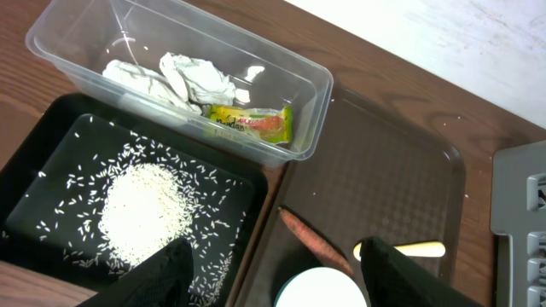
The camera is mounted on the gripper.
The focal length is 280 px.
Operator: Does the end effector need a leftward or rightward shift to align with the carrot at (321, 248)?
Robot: Right.
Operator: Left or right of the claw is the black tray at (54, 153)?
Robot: Left.
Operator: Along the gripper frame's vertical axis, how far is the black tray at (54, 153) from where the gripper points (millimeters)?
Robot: 74 millimeters down.
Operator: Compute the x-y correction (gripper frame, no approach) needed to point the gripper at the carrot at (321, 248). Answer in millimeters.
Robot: 62 millimeters right; 203 millimeters down.
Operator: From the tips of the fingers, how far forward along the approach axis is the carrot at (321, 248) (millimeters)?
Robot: Around 205 millimeters.
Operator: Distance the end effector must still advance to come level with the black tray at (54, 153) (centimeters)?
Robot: Around 22.9 centimeters.
